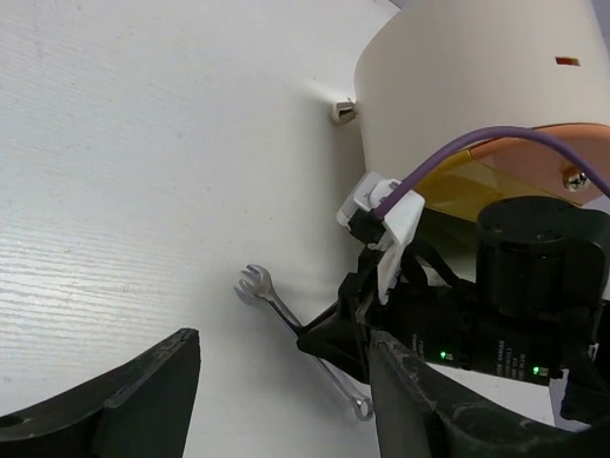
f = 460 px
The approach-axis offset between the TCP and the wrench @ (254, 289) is 0.180m.
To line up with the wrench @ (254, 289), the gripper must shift left.
